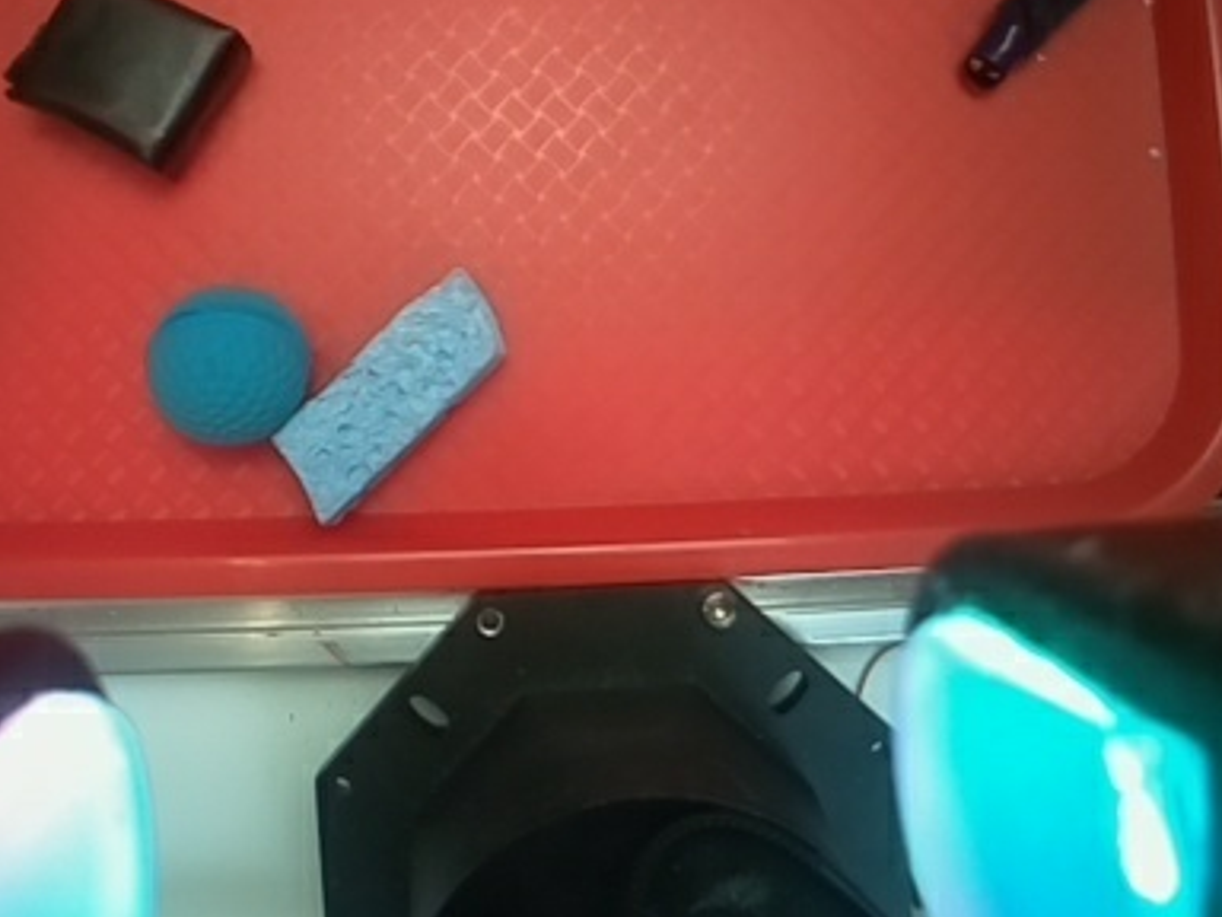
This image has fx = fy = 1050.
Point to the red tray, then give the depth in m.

(615,84), 0.286m

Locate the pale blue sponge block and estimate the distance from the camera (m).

(393,390), 0.261m

